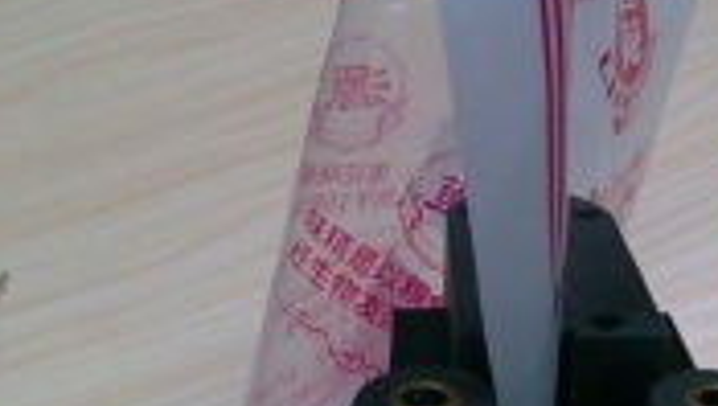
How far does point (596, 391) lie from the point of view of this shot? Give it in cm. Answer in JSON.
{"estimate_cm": 7.9}
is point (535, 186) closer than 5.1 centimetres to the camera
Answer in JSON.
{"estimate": false}
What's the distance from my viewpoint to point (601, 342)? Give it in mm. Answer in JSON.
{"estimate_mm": 79}
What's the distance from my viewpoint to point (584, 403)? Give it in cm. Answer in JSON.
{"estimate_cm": 7.9}
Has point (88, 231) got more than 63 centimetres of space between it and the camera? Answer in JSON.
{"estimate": false}
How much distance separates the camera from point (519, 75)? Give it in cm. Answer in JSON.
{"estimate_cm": 7.3}
